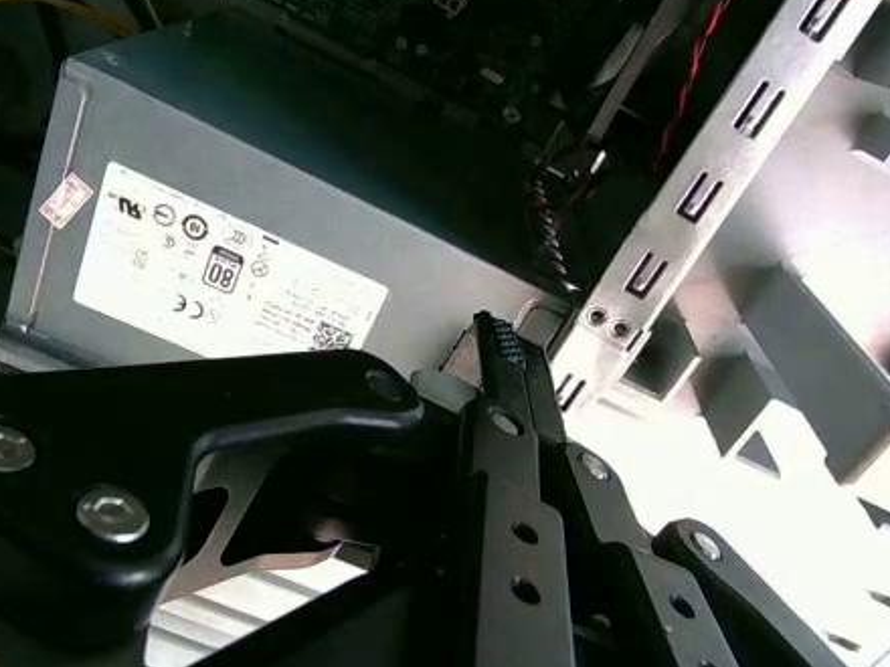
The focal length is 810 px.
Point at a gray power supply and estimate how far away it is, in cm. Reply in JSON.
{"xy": [241, 201], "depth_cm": 20.4}
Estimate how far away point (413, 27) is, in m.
0.308
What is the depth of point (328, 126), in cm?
24.3
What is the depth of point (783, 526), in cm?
44.8
